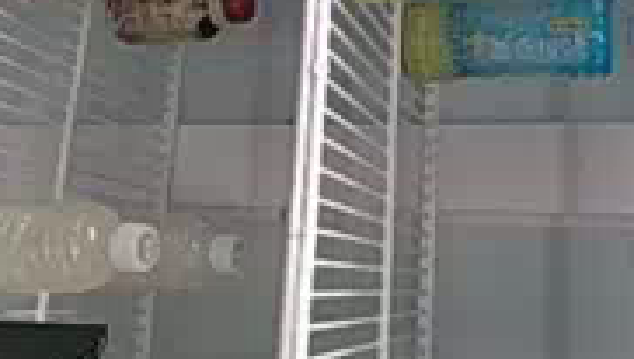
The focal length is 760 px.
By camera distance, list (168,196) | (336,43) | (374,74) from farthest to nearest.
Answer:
(168,196) > (374,74) > (336,43)

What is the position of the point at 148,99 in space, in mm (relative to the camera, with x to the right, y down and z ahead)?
(-178, -87, 820)

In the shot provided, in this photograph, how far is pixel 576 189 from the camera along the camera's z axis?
0.674 metres

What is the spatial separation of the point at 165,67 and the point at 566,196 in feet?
1.441

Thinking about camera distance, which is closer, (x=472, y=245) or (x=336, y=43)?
(x=336, y=43)

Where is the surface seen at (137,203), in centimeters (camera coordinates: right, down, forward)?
(-18.1, 2.3, 79.6)

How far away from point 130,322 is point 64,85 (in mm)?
245

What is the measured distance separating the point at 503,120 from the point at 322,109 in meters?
0.358

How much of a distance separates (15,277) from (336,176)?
0.725 ft

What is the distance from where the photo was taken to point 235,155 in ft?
2.587

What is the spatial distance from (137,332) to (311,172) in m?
0.449

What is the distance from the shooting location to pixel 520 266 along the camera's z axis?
69.1 centimetres

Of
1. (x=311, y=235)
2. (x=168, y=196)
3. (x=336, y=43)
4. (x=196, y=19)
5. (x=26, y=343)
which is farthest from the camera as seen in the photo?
(x=168, y=196)

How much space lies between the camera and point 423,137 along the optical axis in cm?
72.3

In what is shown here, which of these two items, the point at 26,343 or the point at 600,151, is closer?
the point at 26,343

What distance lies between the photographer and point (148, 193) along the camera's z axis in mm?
805

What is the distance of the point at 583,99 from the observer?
69.9cm

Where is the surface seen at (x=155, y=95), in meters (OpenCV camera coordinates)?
(-0.172, -0.091, 0.823)

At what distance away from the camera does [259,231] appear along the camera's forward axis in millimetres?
770

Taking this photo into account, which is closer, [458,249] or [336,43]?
[336,43]

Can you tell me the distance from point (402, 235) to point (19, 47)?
1.205ft

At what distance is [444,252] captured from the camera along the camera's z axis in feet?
2.339

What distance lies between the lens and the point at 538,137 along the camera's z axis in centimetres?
69.2
